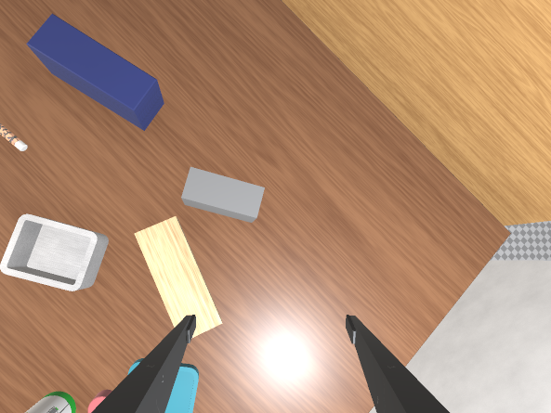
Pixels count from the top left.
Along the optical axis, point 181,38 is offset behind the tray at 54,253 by 2.8 inches.
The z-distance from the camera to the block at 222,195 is 17.7 inches.
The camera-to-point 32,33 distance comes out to 19.6 inches.
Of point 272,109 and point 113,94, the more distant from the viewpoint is point 272,109.
